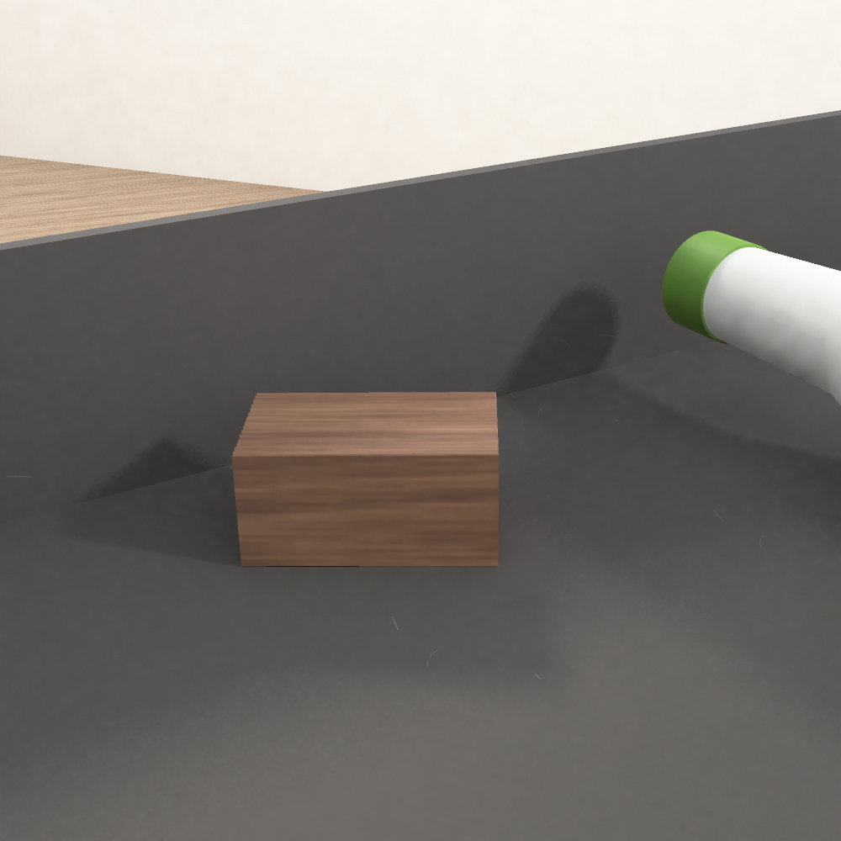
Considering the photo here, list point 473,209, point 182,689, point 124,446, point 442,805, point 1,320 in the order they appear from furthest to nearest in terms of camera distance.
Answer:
1. point 473,209
2. point 124,446
3. point 1,320
4. point 182,689
5. point 442,805

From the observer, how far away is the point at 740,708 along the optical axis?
0.857 ft

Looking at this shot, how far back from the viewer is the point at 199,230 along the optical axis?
339 mm

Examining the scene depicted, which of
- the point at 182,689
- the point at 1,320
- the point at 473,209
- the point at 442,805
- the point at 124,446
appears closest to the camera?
the point at 442,805

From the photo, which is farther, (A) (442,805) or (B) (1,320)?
(B) (1,320)

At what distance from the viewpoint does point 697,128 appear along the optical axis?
9.567 feet

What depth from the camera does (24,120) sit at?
12.554ft

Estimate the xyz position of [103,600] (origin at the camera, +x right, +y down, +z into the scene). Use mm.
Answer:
(-74, 42, 304)

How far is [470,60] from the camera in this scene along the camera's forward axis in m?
3.107

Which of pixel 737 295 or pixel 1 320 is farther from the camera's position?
pixel 737 295

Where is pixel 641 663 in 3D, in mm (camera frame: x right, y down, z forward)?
(47, 52, 276)

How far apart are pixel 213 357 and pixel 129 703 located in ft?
0.378

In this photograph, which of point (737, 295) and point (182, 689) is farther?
point (737, 295)

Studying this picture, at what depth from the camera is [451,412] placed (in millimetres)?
324

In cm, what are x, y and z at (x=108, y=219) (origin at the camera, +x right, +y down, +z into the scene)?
(-77.1, -49.6, 321.8)

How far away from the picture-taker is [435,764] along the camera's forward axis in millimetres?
248

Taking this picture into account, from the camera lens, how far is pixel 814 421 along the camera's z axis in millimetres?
387

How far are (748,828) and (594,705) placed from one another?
0.141 feet

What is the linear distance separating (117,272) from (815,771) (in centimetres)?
20.4

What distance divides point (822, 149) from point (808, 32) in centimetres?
249.3

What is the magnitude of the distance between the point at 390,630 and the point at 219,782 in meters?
0.059

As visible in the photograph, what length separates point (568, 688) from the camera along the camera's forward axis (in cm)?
26.9

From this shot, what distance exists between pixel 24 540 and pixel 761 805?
19.2 cm
